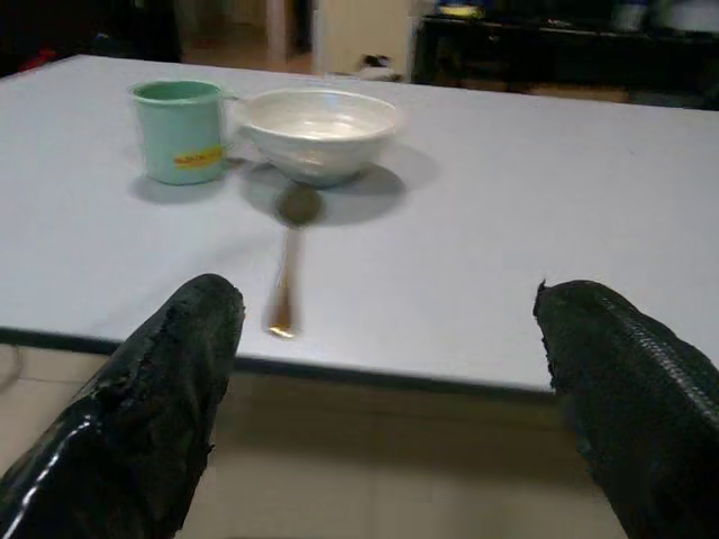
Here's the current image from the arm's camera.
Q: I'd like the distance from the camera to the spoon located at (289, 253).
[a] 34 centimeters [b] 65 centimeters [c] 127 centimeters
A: a
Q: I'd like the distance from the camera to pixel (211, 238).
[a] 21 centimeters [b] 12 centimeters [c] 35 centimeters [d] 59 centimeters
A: c
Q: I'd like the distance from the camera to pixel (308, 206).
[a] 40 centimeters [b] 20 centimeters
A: a
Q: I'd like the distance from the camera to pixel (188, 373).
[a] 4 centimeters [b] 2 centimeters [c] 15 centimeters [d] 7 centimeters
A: d
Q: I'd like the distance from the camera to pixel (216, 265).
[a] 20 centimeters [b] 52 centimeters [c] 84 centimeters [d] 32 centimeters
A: d
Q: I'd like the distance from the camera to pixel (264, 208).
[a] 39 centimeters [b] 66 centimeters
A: a
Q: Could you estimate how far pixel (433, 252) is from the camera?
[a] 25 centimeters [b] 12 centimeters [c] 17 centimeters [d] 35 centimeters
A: d
